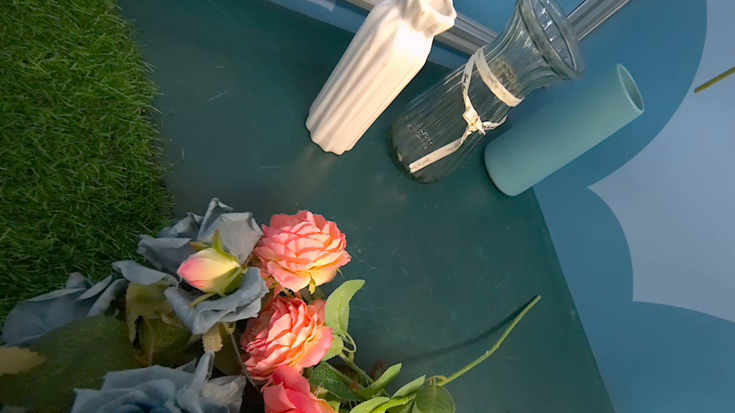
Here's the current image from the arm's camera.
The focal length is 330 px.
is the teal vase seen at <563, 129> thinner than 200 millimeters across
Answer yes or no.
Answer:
Yes
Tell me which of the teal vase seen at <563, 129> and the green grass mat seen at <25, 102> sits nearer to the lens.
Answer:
The nearer one is the green grass mat.
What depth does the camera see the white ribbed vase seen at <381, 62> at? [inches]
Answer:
About 11 inches from the camera.
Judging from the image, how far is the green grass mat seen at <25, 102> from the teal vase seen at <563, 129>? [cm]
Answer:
That's roughly 54 centimeters.
